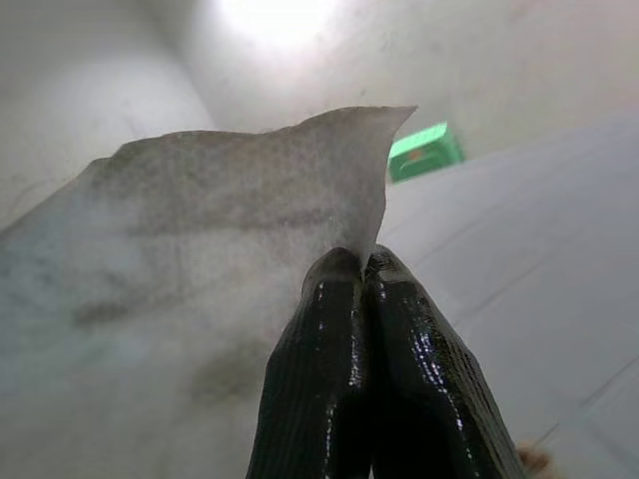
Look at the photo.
Along the camera's viewing axis, the surface at column 371, row 178 is 10.4 centimetres out.
The straight-line distance between the surface at column 111, row 212 and the surface at column 371, row 178 is 8.3 centimetres.
The depth of the surface at column 519, row 259 is 35.2 centimetres.
In camera coordinates, the surface at column 586, row 419 has a depth of 20.1 centimetres.
